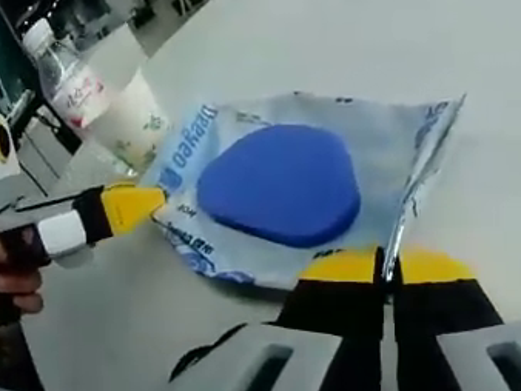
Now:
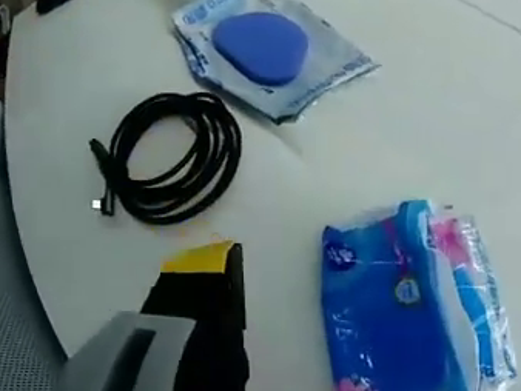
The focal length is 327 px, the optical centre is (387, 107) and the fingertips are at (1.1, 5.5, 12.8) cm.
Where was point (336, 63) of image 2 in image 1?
[401, 148]
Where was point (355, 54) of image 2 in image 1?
[419, 113]
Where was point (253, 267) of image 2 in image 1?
out of view
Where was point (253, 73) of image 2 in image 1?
[291, 235]
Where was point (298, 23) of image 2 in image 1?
[305, 123]
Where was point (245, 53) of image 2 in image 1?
[263, 205]
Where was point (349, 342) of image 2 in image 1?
out of view
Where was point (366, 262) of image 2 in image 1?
out of view
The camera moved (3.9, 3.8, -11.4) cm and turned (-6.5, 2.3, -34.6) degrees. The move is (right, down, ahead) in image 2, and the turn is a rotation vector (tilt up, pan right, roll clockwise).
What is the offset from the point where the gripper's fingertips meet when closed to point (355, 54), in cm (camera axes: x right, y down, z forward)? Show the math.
In image 1: (419, 113)
Lens distortion: small
Corrected for the turn = (419, 113) rotated by (6.5, -2.3, 34.6) degrees = (408, 91)
Disparity in x = 408 − 355 = 53 px
Pixels from centre = 408 − 387 = 21 px
Depth = (focal length × move right − pixels from centre × move ahead) / disparity = (327 × 3.9 − 21 × (-11.4)) / 53 = (1275.3 − (-239.4)) / 53 = 1514.7 / 53 = 28.6 cm
Right of the camera = (x − centre x) × depth / focal length = (355 − 387) × 28.6 / 327 = -2.8 cm
Down from the camera = (y − centre y) × depth / focal length = (54 − 107) × 28.6 / 327 = -4.6 cm
Offset = (right, down, depth) − fingertips = (-2.8, -4.6, 28.6) − (1.1, 5.5, 12.8) = (-3.9, -10.1, 15.8) cm
Would the fingertips close on that exact spot? no
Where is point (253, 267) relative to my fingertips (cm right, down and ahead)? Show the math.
In image 1: out of view, so can't triangulate
Depth ≈ 16.7 cm
Right of the camera ≈ -8.0 cm
Down from the camera ≈ 9.5 cm
Offset = (right, down, depth) − fingertips = (-8.0, 9.5, 16.7) − (1.1, 5.5, 12.8) = (-9.1, 4.0, 3.9) cm
Would the fingertips close on that exact spot? no
